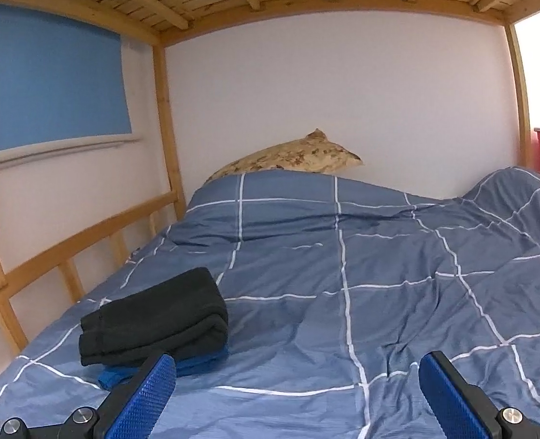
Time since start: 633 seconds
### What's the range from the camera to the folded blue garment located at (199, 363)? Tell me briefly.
Depth: 43.9 cm.

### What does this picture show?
It shows a bed with a blue and white checked cover, a small stack of folded cloth on it, and a patterned pillow near the wall, with two gripper fingers at the bottom edge.

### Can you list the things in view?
A bed with a blue checked cover, folded dark and blue cloth, a patterned pillow, a wooden frame, a blue window shade and gripper fingers.

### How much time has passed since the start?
633 seconds

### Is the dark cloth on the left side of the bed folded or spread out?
The dark cloth is folded.

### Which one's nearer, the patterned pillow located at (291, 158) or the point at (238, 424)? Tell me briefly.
The point at (238, 424) is in front.

